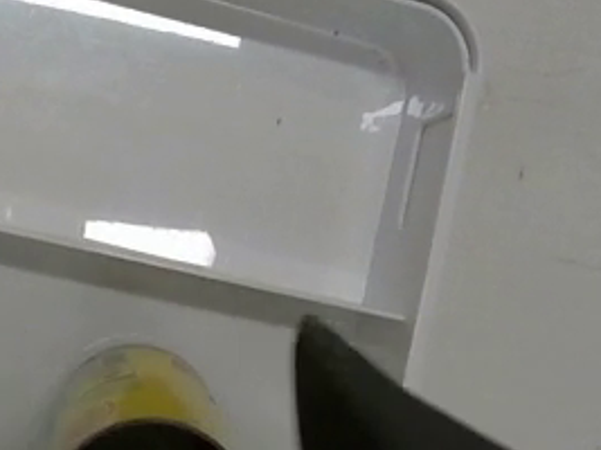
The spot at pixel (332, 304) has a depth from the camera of 26.1cm.
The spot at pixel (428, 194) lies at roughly 24.7cm from the camera.
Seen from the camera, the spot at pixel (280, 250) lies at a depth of 26.0cm.
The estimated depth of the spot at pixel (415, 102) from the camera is 26.9cm.
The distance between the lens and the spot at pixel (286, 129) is 26.2cm.
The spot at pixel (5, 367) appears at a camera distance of 23.7cm.
